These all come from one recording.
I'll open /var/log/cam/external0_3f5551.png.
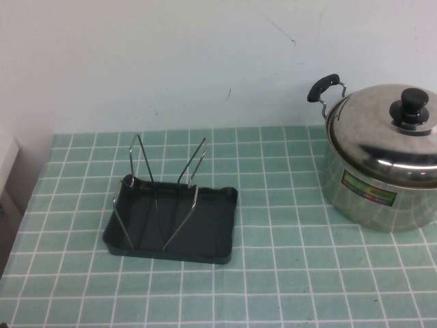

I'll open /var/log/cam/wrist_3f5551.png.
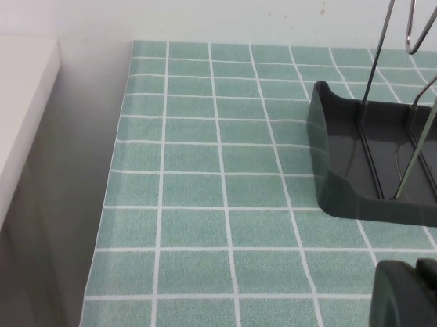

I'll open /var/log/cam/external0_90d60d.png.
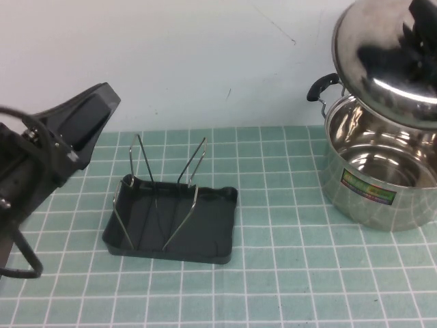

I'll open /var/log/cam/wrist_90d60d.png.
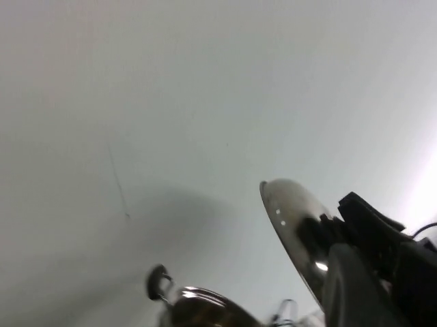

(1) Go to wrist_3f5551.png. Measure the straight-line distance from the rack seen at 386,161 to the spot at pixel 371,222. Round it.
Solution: 11 centimetres
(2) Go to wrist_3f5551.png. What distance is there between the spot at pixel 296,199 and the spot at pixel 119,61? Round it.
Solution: 35 centimetres
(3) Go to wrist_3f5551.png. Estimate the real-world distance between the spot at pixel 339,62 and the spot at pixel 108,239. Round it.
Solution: 40 centimetres
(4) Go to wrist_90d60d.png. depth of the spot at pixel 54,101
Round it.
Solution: 38 centimetres
